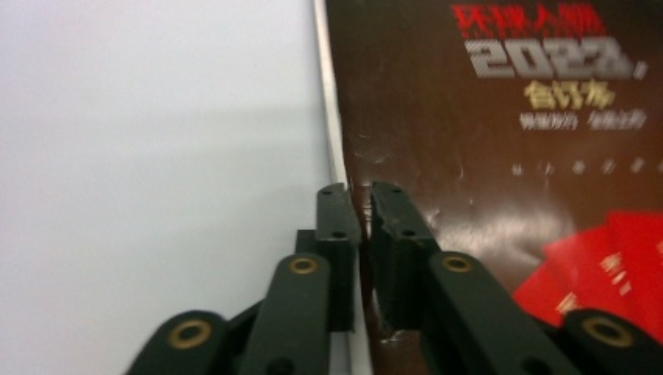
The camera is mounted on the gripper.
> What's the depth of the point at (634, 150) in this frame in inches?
4.9 in
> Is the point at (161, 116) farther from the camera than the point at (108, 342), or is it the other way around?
the point at (161, 116)
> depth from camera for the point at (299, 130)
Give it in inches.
4.7 in
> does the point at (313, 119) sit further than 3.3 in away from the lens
yep
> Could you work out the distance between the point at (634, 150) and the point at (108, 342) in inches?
7.3 in
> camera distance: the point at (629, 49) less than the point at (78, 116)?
nope
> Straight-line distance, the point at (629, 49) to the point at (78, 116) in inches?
9.9 in
